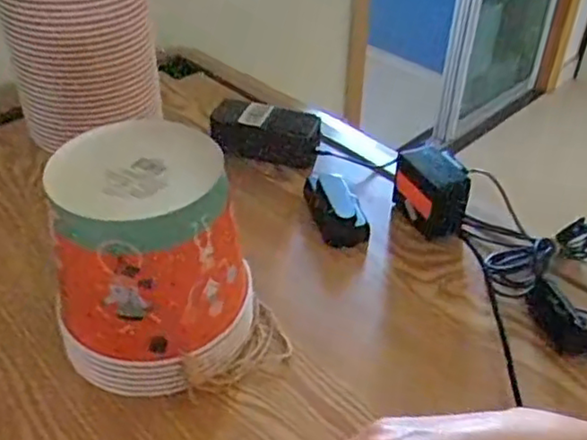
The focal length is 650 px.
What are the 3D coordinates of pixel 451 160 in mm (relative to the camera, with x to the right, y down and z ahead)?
(169, -63, 687)

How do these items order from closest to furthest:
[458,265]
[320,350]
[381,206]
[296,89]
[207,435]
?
[207,435] → [320,350] → [458,265] → [381,206] → [296,89]

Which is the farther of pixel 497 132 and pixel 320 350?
pixel 497 132

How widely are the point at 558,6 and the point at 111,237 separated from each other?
204.7cm

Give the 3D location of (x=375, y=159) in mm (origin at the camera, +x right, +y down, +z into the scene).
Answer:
(111, -82, 865)

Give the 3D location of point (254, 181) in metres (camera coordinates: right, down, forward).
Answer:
(-0.044, -0.045, 0.760)

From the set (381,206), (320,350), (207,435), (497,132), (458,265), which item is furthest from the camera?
(497,132)

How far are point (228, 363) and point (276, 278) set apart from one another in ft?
0.356

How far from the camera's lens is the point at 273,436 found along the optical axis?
513 mm

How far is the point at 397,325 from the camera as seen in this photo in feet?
2.007

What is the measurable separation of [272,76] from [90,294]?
1404mm

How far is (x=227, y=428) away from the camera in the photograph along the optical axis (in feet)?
1.695

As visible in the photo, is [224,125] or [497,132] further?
[497,132]

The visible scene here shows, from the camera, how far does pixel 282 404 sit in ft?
1.757

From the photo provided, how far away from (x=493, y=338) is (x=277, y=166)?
327mm

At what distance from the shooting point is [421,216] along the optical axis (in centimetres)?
68.7

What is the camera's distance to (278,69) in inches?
72.16

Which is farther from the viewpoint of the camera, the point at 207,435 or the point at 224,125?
the point at 224,125

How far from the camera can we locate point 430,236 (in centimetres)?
67.9

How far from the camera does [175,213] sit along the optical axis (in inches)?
18.13

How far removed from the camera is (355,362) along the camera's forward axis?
574 mm

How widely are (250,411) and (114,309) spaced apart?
0.450 feet

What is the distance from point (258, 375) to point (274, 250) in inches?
5.99
